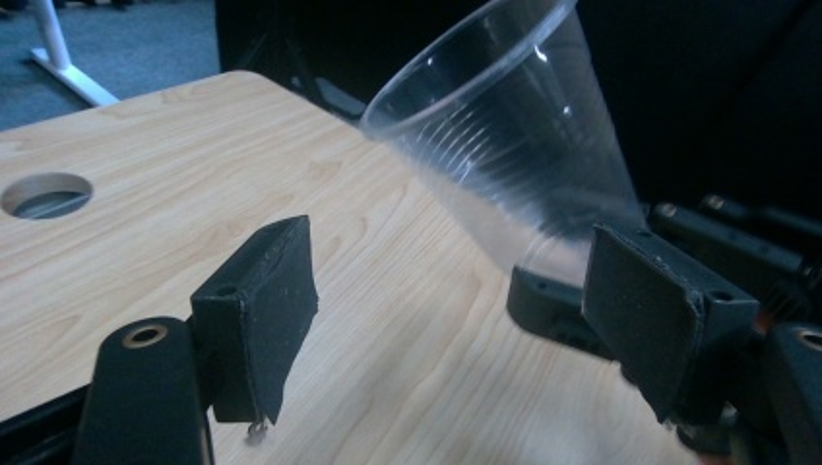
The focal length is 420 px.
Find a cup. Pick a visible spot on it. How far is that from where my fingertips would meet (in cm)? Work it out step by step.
Where the fingertips would meet: at (449, 257), depth ~ 11.2 cm
Cup: at (489, 111), depth ~ 10.4 cm
Ahead = object depth - fingertip depth = 10.4 - 11.2 = -0.8 cm
Right of the fingertips ~ 0.9 cm
Down from the fingertips ~ -3.7 cm
Distance = sqrt(ahead**2 + right**2 + down**2) = sqrt((-0.8)**2 + 0.9**2 + (-3.7)**2) = 3.9 cm
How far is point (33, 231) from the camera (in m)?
0.262
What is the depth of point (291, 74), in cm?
137.9
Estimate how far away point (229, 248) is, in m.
0.288
